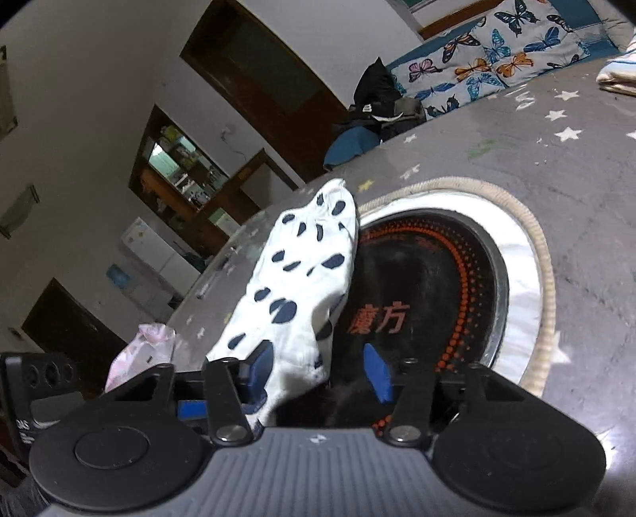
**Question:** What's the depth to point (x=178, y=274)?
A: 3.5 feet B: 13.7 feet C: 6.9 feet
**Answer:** B

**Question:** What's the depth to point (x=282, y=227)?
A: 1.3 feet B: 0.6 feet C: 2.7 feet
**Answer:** A

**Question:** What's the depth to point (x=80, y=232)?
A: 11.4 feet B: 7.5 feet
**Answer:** A

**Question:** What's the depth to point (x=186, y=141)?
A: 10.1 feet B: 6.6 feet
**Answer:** A

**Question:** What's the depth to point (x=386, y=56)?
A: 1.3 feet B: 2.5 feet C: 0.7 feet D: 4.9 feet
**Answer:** D

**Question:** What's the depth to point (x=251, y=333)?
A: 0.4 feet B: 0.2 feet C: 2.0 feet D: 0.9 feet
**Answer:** D

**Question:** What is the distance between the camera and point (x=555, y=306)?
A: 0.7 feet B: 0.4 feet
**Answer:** B

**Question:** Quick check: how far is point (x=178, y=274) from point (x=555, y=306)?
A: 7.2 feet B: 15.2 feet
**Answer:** B

